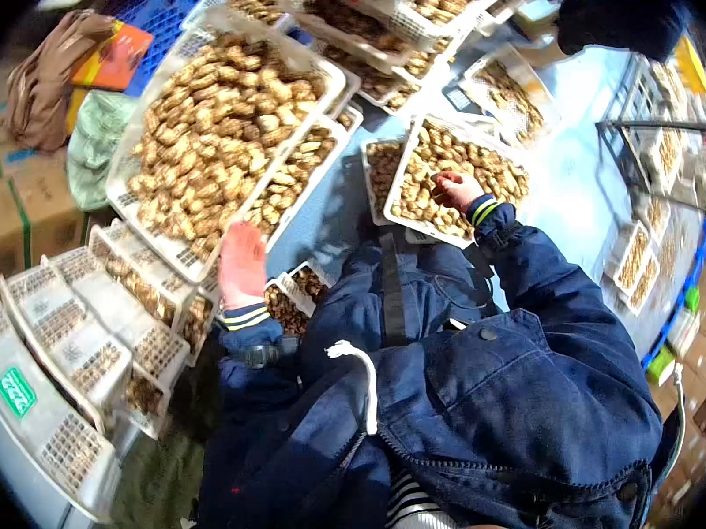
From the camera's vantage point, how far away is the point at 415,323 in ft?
1.311

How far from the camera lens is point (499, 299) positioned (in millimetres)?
419

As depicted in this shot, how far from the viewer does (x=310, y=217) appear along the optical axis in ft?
4.010

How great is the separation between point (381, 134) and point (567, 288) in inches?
37.36

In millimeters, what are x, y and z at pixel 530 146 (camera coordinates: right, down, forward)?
(796, -536, 945)

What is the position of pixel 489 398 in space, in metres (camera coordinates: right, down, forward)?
(0.096, 0.095, 0.157)

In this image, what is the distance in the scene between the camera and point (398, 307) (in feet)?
1.401

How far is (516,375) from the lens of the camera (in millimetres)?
157

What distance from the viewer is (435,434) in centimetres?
14.6

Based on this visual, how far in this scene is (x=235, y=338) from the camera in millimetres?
368

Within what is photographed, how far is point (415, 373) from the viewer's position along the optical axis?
20.5 cm

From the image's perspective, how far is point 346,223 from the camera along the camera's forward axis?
1.283 metres

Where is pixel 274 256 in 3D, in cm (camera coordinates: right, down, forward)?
(-37.3, -3.7, 125.4)

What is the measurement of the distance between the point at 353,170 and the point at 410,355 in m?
1.094

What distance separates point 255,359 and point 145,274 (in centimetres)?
39.4

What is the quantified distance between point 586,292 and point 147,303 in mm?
864

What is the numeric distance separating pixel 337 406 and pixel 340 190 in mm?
1118
